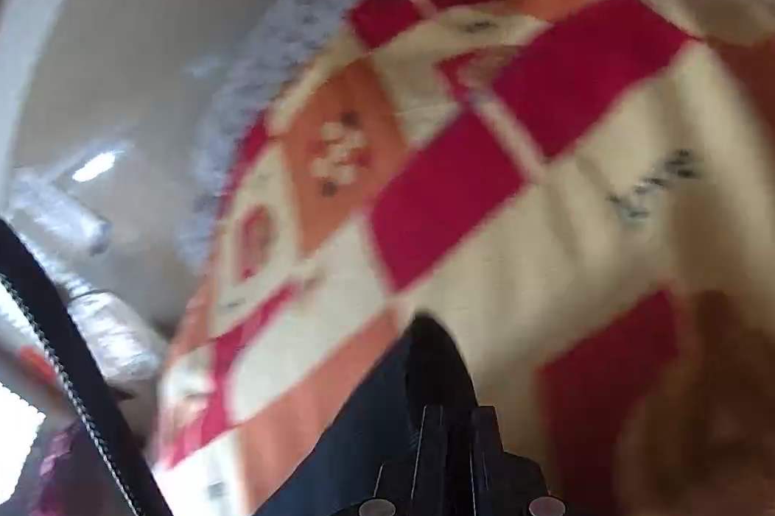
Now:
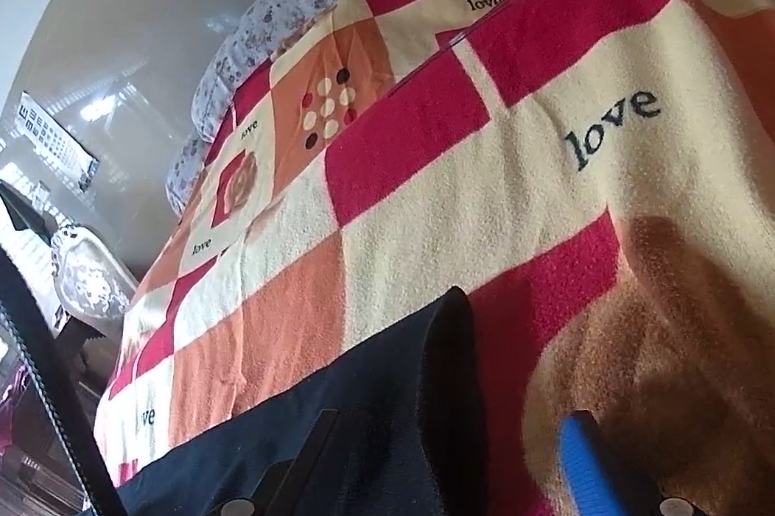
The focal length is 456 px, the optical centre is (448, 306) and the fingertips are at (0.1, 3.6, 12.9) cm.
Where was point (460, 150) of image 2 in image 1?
[508, 216]
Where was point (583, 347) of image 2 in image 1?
[662, 418]
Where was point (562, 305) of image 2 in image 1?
[636, 373]
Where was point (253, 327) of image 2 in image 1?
[319, 404]
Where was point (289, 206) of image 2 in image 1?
[334, 273]
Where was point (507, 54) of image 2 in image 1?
[537, 109]
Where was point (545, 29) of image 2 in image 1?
[570, 81]
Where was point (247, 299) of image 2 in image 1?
[306, 374]
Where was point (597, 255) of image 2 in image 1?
[661, 327]
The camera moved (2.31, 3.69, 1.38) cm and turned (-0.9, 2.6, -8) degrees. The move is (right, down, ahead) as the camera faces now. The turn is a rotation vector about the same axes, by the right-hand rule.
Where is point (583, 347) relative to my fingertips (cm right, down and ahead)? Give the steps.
In image 1: (662, 418)
Lens distortion: too large to triangulate
Estimated depth ≈ 14.5 cm
Right of the camera ≈ 4.5 cm
Down from the camera ≈ 1.4 cm
Offset = (right, down, depth) − fingertips = (4.5, 1.4, 14.5) − (0.1, 3.6, 12.9) = (4.4, -2.2, 1.6) cm
Between the fingers? no
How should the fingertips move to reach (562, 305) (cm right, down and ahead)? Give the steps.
In image 1: (636, 373)
Lens distortion: too large to triangulate
Estimated depth ≈ 16.5 cm
Right of the camera = (x − centre x) × depth ÷ focal length = (562 − 448) × 16.5 ÷ 456 = 4.1 cm
Down from the camera = (y − centre y) × depth ÷ focal length = (305 − 306) × 16.5 ÷ 456 = 0.0 cm
Offset = (right, down, depth) − fingertips = (4.1, 0.0, 16.5) − (0.1, 3.6, 12.9) = (4.0, -3.6, 3.6) cm
Between the fingers? no
